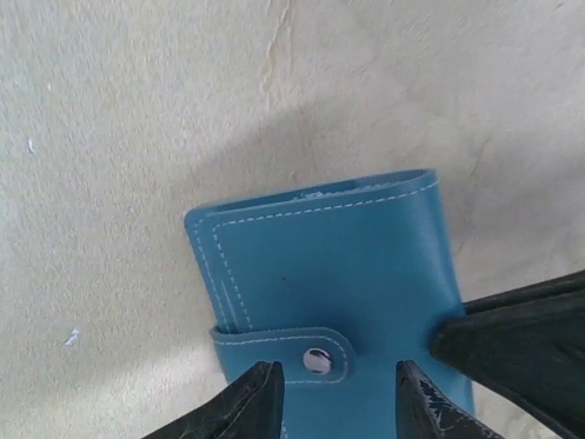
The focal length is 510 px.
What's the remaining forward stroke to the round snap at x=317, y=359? 0.9cm
